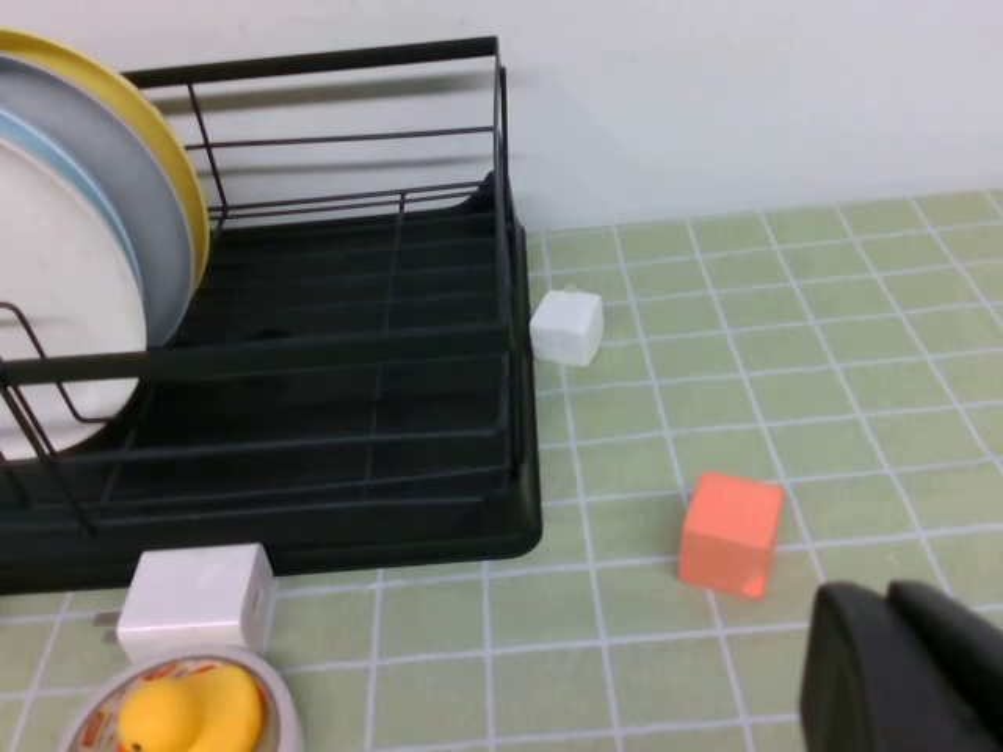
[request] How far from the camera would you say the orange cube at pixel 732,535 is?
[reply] ~16.6 inches
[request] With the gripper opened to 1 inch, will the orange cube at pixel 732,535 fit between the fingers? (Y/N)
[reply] N
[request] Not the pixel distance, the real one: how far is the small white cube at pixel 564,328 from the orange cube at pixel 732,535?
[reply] ~7.5 inches
